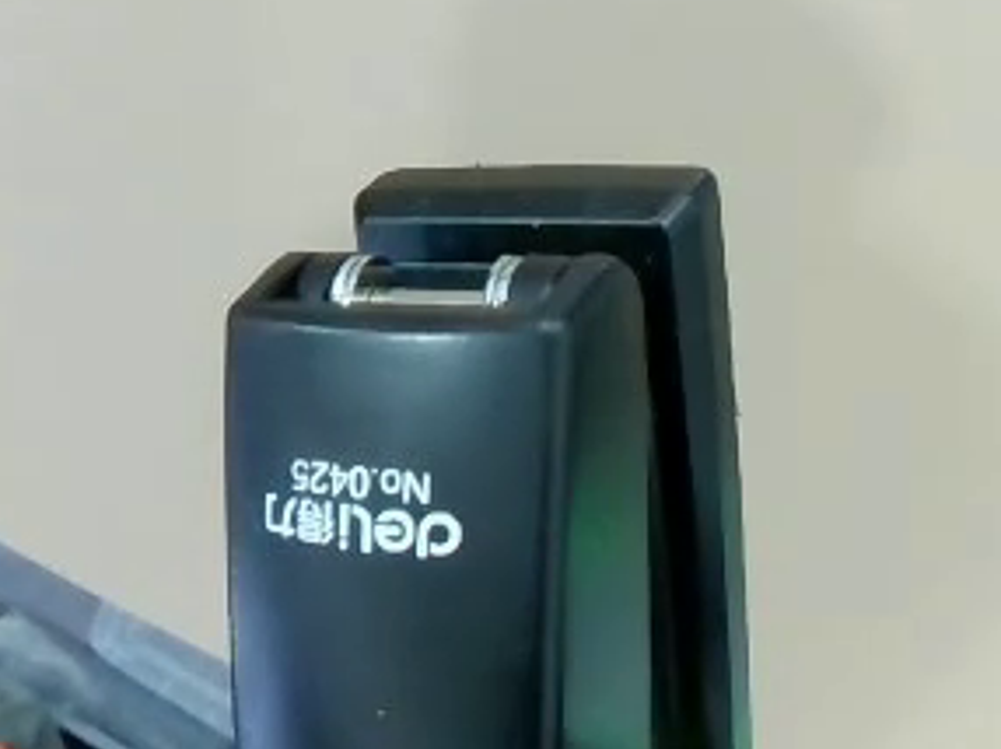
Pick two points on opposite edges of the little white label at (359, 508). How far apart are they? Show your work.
Real size: about 1.4 cm
Edge pixels: (264, 499), (455, 518)
Size in the image = sqrt((455 - 264)^2 + (518 - 499)^2) = 192 px
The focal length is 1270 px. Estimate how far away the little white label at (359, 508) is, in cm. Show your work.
Distance from the camera = focal length * real size / size in the image = 1270 * 1.4 / 192 = 9.3 cm
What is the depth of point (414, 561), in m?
0.089
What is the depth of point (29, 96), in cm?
38.1
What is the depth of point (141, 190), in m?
0.385
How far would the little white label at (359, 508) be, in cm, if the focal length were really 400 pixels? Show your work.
Distance from the camera = focal length * real size / size in the image = 400 * 1.4 / 192 = 2.9 cm
